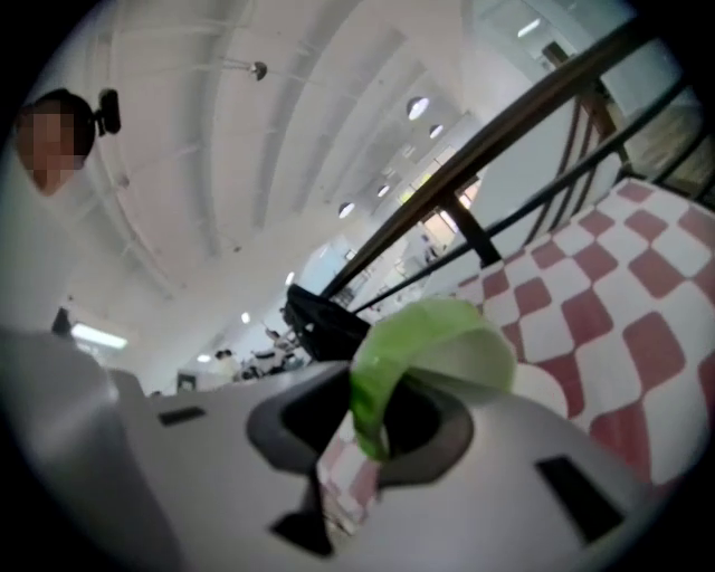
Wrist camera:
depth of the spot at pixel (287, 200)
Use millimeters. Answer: 4450 millimeters
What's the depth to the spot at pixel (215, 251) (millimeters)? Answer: 3380 millimeters
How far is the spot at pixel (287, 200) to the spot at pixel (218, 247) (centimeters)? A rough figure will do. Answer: 232 centimeters
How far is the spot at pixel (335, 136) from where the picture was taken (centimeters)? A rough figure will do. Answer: 346 centimeters
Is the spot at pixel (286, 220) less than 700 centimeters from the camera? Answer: yes
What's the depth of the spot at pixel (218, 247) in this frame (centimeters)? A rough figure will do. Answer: 340 centimeters
